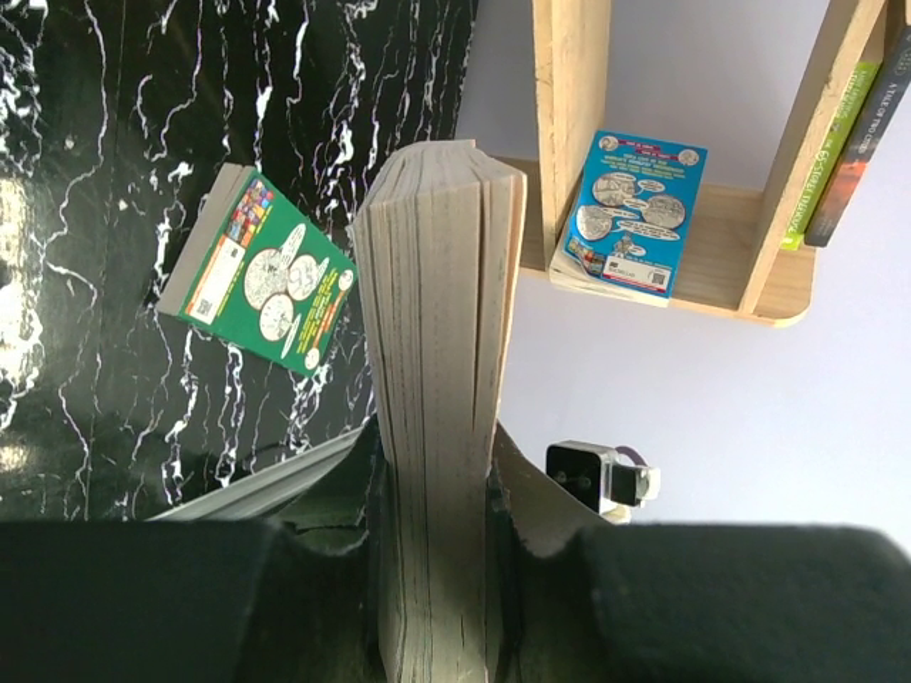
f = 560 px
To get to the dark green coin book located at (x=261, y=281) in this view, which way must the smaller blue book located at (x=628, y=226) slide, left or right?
left

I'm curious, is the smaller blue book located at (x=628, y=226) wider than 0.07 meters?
Yes.

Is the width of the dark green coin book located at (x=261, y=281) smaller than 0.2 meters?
Yes.

